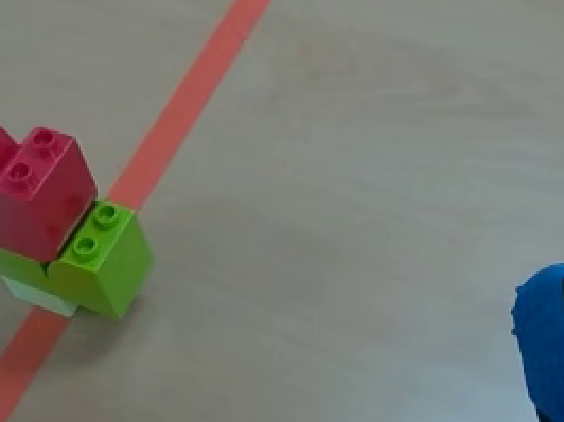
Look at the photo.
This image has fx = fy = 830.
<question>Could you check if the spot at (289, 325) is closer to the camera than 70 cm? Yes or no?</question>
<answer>Yes</answer>
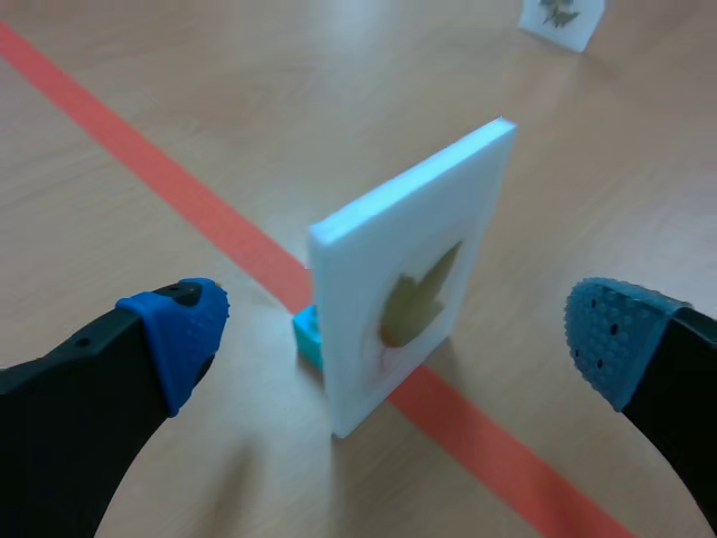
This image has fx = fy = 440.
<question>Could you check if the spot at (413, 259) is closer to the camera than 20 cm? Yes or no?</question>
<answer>Yes</answer>
